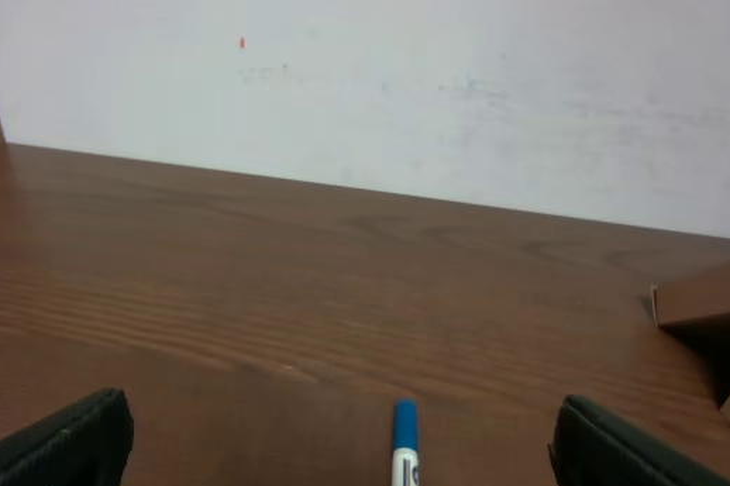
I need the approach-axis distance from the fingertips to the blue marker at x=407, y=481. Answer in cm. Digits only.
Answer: 9.7
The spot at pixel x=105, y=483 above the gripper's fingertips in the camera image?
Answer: no
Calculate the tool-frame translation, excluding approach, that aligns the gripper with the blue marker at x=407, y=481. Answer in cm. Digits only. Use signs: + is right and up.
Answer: (3.8, -14.6)
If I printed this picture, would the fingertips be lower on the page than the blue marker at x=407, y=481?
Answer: no
